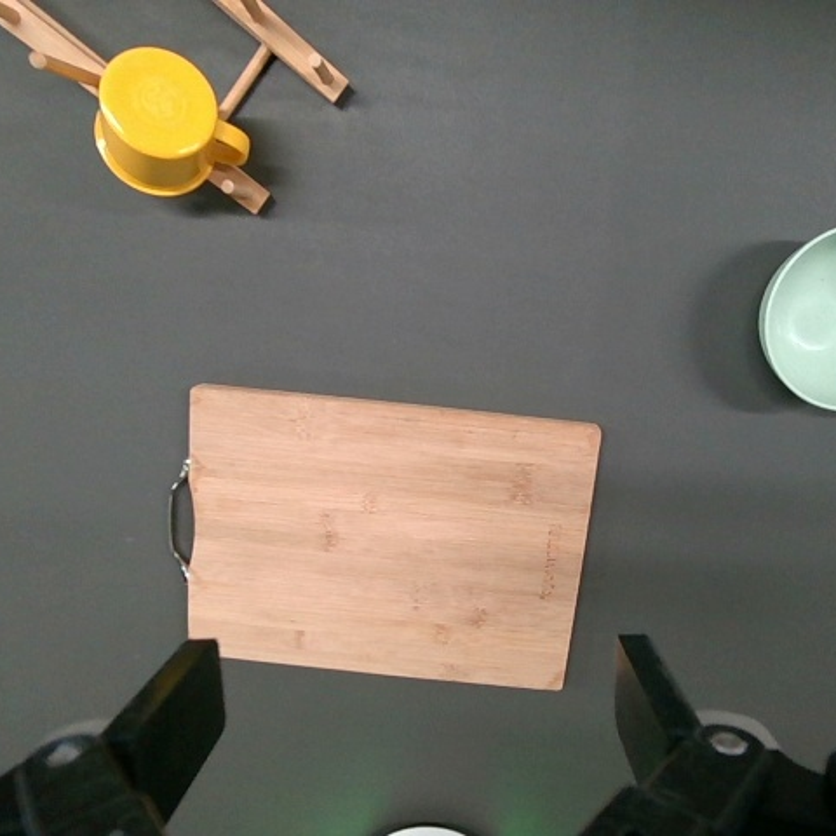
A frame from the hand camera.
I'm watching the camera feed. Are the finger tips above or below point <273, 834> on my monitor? Above
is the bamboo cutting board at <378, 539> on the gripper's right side No
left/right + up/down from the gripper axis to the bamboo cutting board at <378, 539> 6.1 cm to the left, 6.7 cm down
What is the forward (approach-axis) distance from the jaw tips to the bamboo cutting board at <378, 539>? 39.2 cm
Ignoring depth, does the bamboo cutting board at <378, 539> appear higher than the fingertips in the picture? Yes
